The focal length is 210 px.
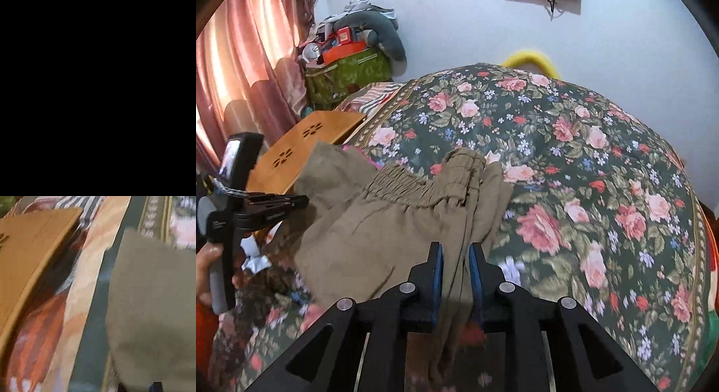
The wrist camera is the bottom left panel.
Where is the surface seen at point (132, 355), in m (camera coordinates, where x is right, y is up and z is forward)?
(0.018, -0.031, 0.103)

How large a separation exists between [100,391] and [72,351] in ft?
0.140

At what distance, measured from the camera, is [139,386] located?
0.318 ft

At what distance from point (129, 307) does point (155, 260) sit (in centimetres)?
3.4

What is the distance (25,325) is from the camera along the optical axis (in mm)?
277

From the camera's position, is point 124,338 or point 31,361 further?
point 31,361

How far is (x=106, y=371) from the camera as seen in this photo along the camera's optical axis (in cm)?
14.4

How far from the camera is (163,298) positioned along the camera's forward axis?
11.2cm

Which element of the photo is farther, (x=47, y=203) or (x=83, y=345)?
(x=47, y=203)

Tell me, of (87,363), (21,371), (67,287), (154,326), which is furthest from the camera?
(67,287)

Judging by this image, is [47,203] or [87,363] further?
[47,203]

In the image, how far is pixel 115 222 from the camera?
27.4 centimetres

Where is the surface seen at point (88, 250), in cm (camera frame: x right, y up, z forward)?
(-1.3, 5.6, 26.5)

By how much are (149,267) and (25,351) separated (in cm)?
20.2

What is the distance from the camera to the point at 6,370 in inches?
9.54

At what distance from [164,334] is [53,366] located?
6.88 inches

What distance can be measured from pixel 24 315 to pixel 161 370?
0.732ft

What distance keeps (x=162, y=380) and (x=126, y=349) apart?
0.085ft

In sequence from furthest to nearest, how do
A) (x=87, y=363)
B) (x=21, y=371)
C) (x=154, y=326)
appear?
(x=21, y=371)
(x=87, y=363)
(x=154, y=326)

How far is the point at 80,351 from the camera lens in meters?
0.162

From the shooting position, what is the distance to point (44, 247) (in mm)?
335

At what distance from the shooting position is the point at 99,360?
0.151 meters

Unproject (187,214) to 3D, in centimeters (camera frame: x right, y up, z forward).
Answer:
(10.5, 10.4, 23.3)
